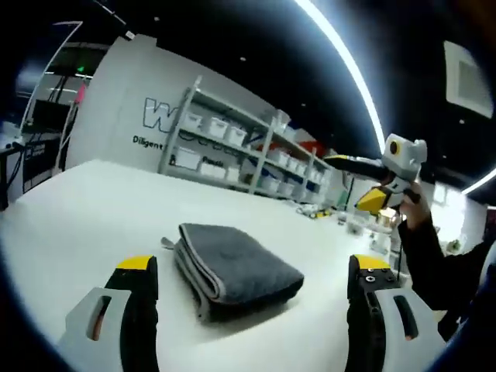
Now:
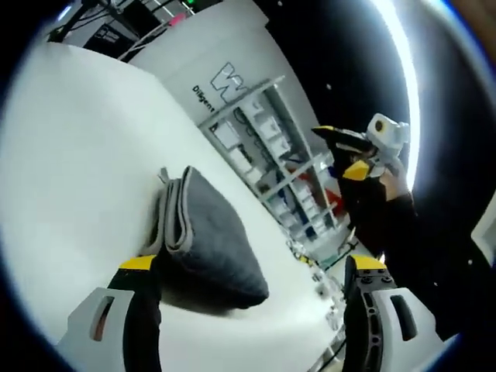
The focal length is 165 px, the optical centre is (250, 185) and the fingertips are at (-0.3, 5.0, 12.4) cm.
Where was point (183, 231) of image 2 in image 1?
[213, 281]
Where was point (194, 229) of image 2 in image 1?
[219, 274]
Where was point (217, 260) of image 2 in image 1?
[248, 286]
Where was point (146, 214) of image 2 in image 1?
[179, 283]
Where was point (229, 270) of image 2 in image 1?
[260, 286]
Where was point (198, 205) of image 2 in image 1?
[208, 252]
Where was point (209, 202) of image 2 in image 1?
[214, 242]
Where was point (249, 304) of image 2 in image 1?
[293, 288]
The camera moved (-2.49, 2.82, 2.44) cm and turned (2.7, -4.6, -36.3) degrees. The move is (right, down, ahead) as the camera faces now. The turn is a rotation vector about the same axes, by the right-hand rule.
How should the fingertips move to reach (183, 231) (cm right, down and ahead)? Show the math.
In image 1: (213, 281)
Lens distortion: too large to triangulate
Estimated depth ~ 13.5 cm
Right of the camera ~ -6.0 cm
Down from the camera ~ 4.1 cm
From the fingertips = (right, down, depth) - fingertips = (-6.0, 4.1, 13.5) - (-0.3, 5.0, 12.4) = (-5.7, -0.9, 1.1) cm
Is that point where the fingertips would close? no
